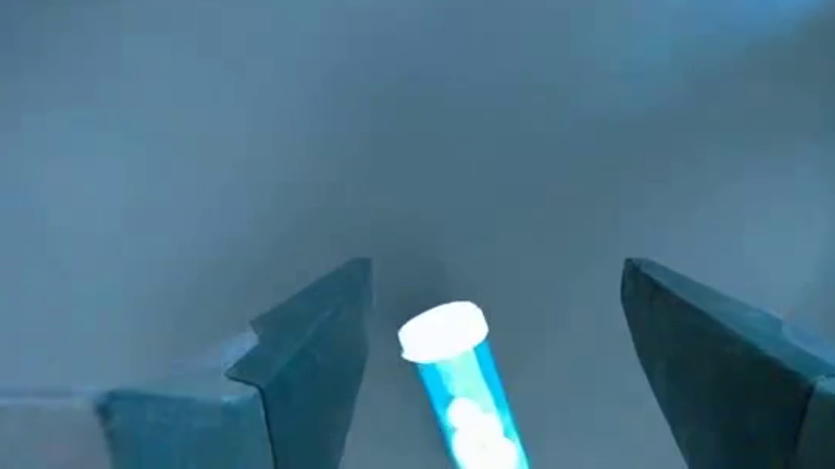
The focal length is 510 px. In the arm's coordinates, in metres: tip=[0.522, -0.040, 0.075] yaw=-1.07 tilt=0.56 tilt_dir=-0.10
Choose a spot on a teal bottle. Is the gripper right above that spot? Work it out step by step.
Teal bottle: at (454, 384)
Going straight down, the gripper lands at: (409, 268)
Error right in the image: about 0.005 m
Error up in the image: about -0.031 m
Image right, in the arm's axes = (cos(yaw), sin(yaw)) = (cos(-1.07), sin(-1.07)) = (0.480, -0.877)
Image up, in the arm's axes = (-sin(yaw), cos(yaw)) = (0.877, 0.480)
Move = error right * image right + error up * image up = 0.005 * (0.480, -0.877) + (-0.031) * (0.877, 0.480) = (-0.025, -0.019) m
Goal = tip + move = (0.522, -0.040) + (-0.025, -0.019) = (0.497, -0.059) m
Length of the move = sqrt((-0.025)^2 + (-0.019)^2) = 0.031 m
Lined up (within 0.02 m)? 0.031 >= 0.02, so no
